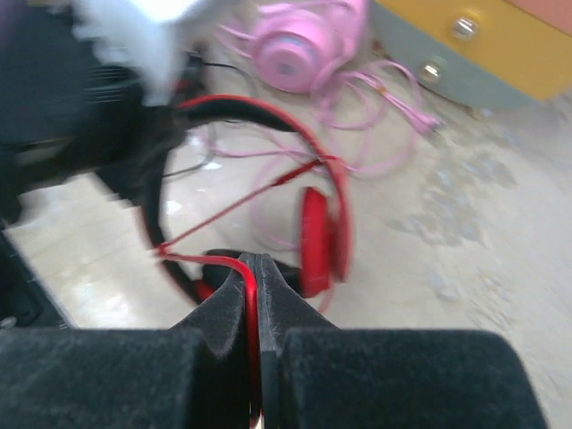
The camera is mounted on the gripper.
Let me know the depth of the point at column 522, row 73. I need it in cm. -> 40.4
Depth-wise, the point at column 558, row 52 or the point at column 253, row 54: which comes first? -> point at column 558, row 52
distance the point at column 58, row 232 and the point at column 253, row 54
I need it in cm. -> 32.7
How far into the scene is the point at column 58, row 232, counting from the camera in cm? -> 46.7
As seen in the photo, which lies farther from the camera: the point at column 308, row 17 or the point at column 488, row 167? -> point at column 488, row 167
